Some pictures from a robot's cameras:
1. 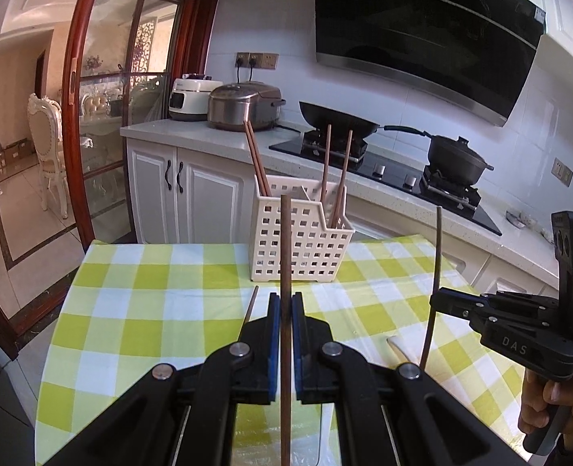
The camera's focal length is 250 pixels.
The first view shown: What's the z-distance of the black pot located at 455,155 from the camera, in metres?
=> 0.65 m.
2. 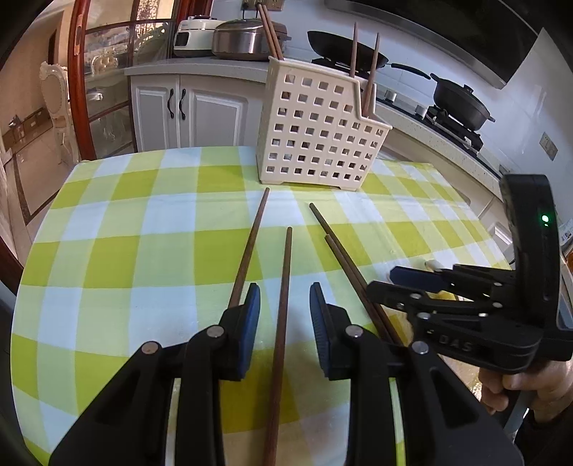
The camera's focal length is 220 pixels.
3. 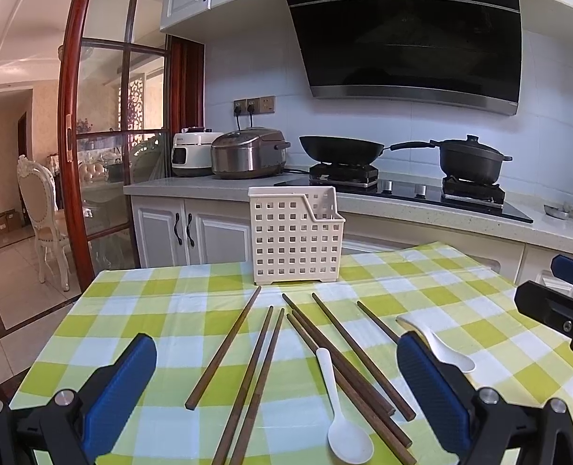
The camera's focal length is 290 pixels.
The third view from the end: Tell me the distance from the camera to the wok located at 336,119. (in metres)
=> 0.76 m.
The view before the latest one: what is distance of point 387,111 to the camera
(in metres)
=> 0.43 m.
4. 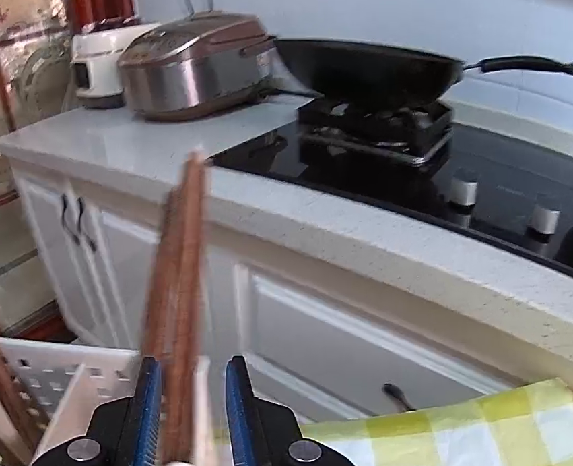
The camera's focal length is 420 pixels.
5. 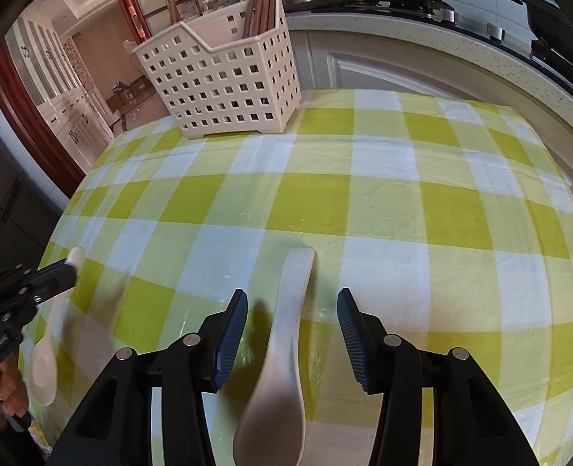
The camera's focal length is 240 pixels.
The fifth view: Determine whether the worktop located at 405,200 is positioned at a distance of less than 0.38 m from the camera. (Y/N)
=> Y.
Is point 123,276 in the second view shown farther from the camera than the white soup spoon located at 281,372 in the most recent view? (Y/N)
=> Y.
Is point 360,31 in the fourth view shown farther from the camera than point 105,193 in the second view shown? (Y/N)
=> Y.
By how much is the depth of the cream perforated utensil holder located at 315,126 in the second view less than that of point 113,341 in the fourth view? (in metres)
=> 0.82 m.
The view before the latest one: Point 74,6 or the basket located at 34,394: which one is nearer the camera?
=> The basket located at 34,394.
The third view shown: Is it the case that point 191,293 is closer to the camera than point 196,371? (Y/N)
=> N.
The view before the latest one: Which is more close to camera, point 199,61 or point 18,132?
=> Point 199,61.
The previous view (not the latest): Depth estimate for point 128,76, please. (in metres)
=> 0.79 m.
